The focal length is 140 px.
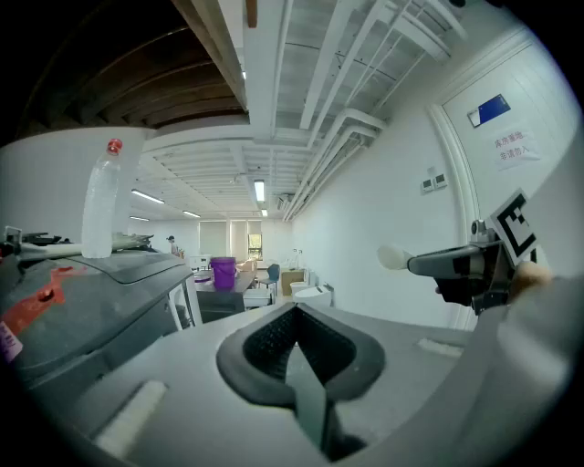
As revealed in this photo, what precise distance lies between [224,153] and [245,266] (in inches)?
159.27

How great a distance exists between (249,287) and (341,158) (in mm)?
1882

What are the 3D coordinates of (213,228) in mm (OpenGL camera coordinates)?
(-2906, 238, -4651)

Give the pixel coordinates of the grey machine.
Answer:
(91, 301)

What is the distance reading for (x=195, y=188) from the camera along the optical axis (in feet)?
10.51

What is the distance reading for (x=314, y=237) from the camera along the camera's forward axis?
3461 mm

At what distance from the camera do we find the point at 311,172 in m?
2.07

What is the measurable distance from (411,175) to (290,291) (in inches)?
131.55

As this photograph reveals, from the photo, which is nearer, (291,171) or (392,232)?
(392,232)

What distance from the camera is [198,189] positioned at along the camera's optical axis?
3290mm

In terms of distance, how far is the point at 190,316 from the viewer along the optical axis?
28.9 cm

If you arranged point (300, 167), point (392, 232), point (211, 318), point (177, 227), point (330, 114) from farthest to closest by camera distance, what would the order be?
point (177, 227) > point (300, 167) > point (330, 114) > point (392, 232) > point (211, 318)

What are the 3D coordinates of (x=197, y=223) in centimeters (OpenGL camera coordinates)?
(-347.8, 40.2, -442.6)

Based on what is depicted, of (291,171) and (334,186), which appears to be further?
(291,171)

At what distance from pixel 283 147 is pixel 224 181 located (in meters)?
2.15

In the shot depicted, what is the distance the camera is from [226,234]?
4750 millimetres

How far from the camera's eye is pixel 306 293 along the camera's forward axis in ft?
7.84

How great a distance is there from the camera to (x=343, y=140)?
129.6cm
